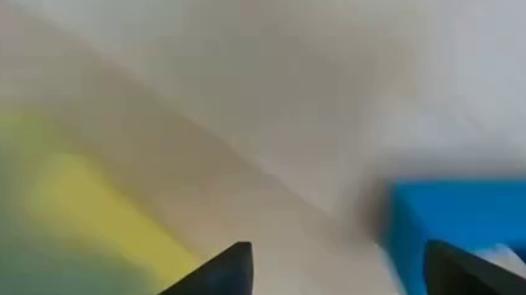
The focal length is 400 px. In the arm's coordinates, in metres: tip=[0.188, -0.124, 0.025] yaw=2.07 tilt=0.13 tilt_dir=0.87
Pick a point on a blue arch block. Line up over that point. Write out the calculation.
Blue arch block: pixel (496, 228)
Spot straight below the gripper: (322, 200)
Error right in the picture ≈ 0.055 m
Error up in the picture ≈ -0.002 m
Picture right, in the arm's axes = (cos(yaw), sin(yaw)) = (cos(2.07), sin(2.07)) = (-0.479, 0.878)
Picture up, in the arm's axes = (-sin(yaw), cos(yaw)) = (-0.878, -0.479)
Move = error right × picture right + error up × picture up = 0.055 × (-0.479, 0.878) + (-0.002) × (-0.878, -0.479) = (-0.025, 0.049) m
Goal = tip + move = (0.188, -0.124) + (-0.025, 0.049) = (0.163, -0.075) m
Length of the move = √((-0.025)² + 0.049²) = 0.055 m
Already lined up (within 0.02 m)? 0.055 ≥ 0.02, so no
